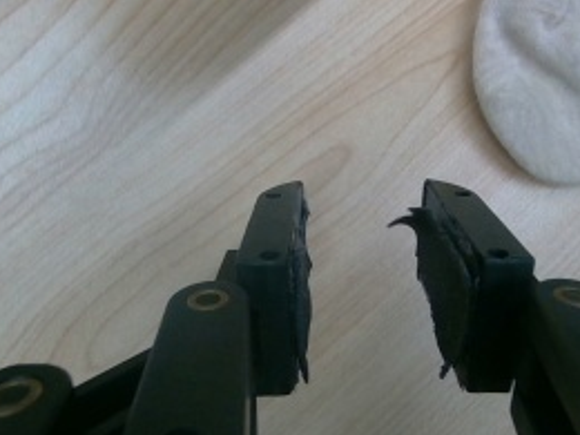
* **camera depth of the spot at (304,7):** 154 millimetres
* **viewer distance to the spot at (331,389):** 152 millimetres
* **depth to the spot at (3,282):** 151 millimetres
* **the spot at (315,170) depth value:** 153 millimetres
* **the spot at (315,170) to the spot at (3,282) straight line:** 100 millimetres
